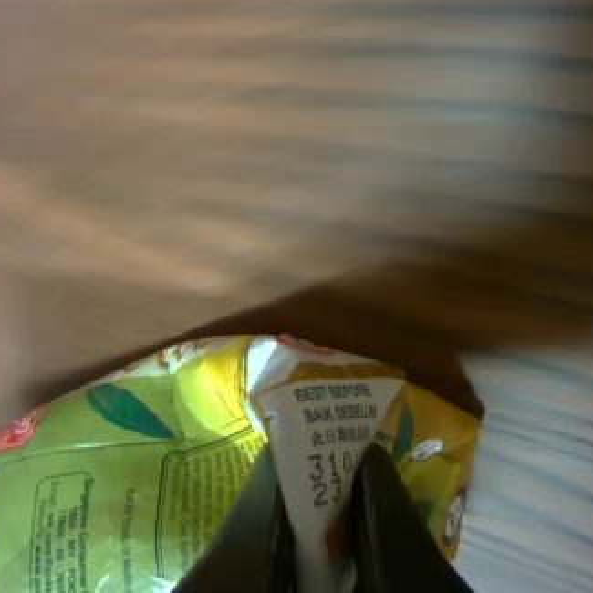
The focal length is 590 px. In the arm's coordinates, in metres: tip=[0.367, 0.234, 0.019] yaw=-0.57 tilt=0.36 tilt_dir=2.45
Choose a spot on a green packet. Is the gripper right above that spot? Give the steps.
Green packet: pixel (75, 502)
Going straight down, the gripper lands at: (367, 394)
Gap right in the picture ≈ -0.045 m
Gap up in the picture ≈ -0.015 m
Picture right, in the arm's axes = (cos(yaw), sin(yaw)) = (cos(-0.57), sin(-0.57)) = (0.842, -0.540)
Picture up, in the arm's axes = (-sin(yaw), cos(yaw)) = (0.540, 0.842)
Move = gap right × picture right + gap up × picture up = -0.045 × (0.842, -0.540) + (-0.015) × (0.540, 0.842) = (-0.046, 0.012) m
Target = tip + move = (0.367, 0.234) + (-0.046, 0.012) = (0.321, 0.246) m
Distance to move = √((-0.046)² + 0.012²) = 0.048 m
Lined up (within 0.02 m)? 0.048 ≥ 0.02, so no
